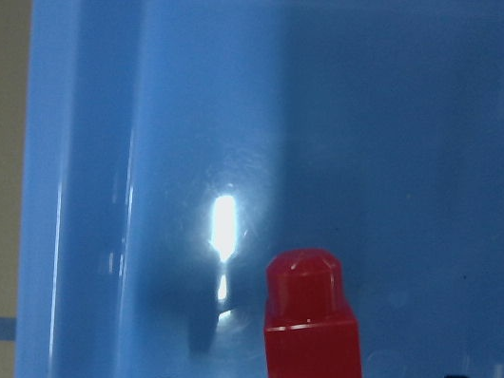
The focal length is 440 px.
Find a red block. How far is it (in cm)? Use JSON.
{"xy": [312, 341], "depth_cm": 14.4}
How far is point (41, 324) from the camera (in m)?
0.141
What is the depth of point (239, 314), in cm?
17.4
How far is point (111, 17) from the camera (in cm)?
14.3
